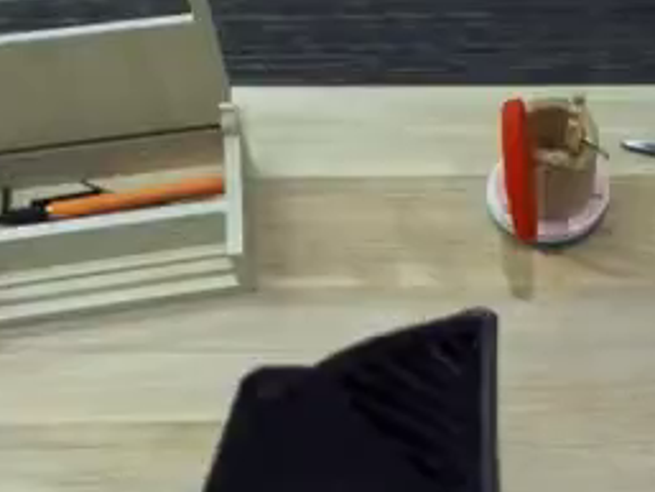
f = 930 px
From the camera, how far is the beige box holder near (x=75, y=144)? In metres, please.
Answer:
0.644
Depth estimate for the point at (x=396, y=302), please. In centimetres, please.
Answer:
58.4
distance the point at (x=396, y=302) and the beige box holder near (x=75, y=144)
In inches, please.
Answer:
9.2
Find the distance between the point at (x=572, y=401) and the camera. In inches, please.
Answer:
20.6
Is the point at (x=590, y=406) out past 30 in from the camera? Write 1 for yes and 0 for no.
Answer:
0
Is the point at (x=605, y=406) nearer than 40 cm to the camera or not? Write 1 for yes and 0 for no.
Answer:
0
